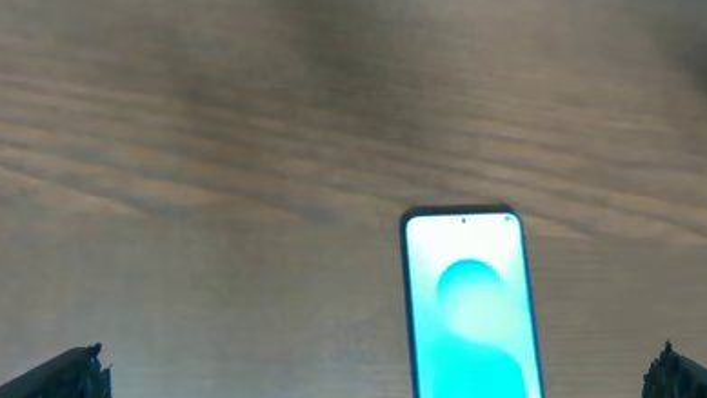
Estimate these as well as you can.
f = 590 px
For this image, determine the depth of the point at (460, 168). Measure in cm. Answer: 36.6
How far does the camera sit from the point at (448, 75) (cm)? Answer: 37.9
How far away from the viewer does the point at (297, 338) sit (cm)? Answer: 32.4
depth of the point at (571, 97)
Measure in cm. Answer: 39.5
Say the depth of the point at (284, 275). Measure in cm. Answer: 33.0
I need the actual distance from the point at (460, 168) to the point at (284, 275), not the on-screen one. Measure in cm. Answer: 12.6
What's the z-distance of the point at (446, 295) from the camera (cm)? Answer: 33.9
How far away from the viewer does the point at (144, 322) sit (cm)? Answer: 31.0
